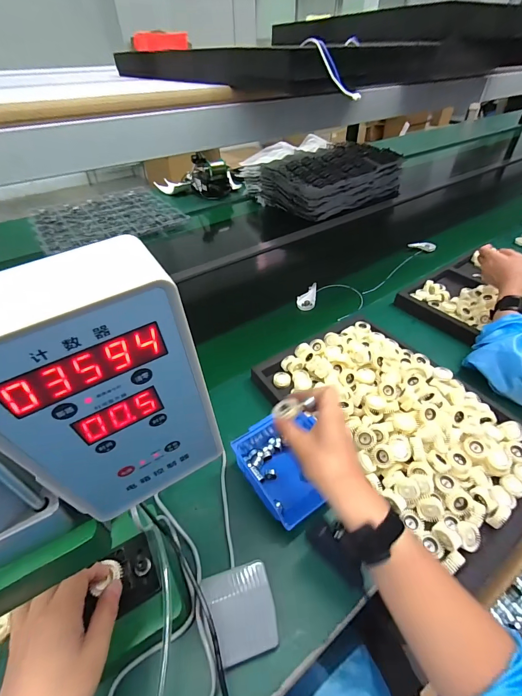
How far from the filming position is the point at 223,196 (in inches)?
55.04

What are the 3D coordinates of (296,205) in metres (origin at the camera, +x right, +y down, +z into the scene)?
(0.132, -0.527, 1.201)

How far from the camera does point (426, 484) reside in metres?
0.44

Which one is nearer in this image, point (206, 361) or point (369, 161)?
point (206, 361)

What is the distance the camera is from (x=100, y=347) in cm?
13.3

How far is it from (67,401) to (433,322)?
794 mm

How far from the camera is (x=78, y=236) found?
1.14m

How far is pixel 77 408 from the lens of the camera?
5.70 inches

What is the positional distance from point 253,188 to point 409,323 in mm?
881

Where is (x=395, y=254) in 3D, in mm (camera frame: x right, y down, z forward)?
(452, -314, 1099)

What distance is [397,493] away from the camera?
1.448ft

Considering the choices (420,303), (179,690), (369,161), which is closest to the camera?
(179,690)

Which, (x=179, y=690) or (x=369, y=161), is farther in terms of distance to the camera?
(x=369, y=161)

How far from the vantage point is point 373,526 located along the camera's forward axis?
31.8 cm

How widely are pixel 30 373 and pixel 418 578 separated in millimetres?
357

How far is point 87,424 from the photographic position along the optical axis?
15.4 cm

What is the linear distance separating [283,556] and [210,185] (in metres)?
1.35

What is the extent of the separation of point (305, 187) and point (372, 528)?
3.645ft

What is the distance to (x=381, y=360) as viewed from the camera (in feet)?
2.00

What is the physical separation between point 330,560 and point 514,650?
163 millimetres

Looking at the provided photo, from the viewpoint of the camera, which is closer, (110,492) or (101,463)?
(101,463)

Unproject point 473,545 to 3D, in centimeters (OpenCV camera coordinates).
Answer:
(26.3, 24.4, 40.2)

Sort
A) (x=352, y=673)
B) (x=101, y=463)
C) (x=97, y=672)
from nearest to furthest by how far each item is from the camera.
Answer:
(x=101, y=463), (x=97, y=672), (x=352, y=673)
